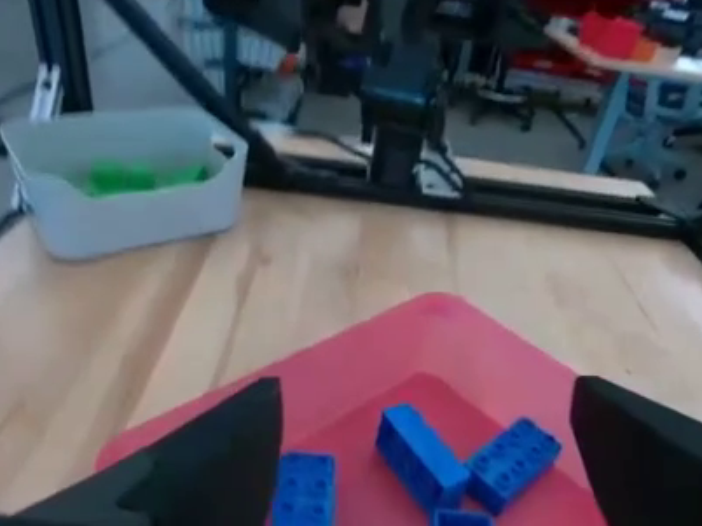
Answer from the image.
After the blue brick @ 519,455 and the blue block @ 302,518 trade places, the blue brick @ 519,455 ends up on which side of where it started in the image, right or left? left
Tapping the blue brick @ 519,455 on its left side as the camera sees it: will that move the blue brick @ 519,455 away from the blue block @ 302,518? yes
